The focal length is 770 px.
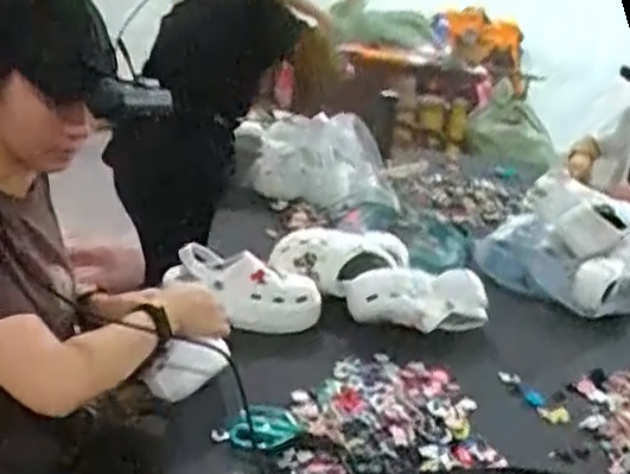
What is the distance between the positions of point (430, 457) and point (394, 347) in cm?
46.4

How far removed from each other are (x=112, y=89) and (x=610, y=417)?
0.817m

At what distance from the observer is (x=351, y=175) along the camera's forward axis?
5.960ft

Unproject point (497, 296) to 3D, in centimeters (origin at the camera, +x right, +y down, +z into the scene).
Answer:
(36.6, 11.9, 154.1)

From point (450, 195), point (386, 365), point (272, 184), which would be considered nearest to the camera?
point (386, 365)

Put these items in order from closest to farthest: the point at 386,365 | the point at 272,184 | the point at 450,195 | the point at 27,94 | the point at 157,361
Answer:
the point at 27,94
the point at 157,361
the point at 386,365
the point at 272,184
the point at 450,195

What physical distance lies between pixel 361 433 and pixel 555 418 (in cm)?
30.3

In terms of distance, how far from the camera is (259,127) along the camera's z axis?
86.56 inches

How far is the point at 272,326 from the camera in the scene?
125.1 cm

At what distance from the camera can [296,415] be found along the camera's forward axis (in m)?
1.030

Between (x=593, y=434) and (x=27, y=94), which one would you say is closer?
(x=27, y=94)

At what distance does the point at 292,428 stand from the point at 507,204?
3.658 ft

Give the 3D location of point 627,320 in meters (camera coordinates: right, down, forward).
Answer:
(0.570, 0.152, 1.400)

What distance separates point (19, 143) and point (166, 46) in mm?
1405

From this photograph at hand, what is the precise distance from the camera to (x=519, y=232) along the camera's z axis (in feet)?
5.129

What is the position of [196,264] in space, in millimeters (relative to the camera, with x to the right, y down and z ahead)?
(-198, 46, 1295)

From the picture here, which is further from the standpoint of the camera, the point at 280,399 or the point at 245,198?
the point at 245,198

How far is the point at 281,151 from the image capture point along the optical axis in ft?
6.488

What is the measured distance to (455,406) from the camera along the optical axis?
1103mm

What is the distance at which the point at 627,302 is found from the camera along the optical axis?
1377 millimetres

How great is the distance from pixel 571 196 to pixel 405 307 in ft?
1.468

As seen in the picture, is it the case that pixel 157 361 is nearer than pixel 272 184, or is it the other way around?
pixel 157 361

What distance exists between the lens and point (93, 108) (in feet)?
2.970
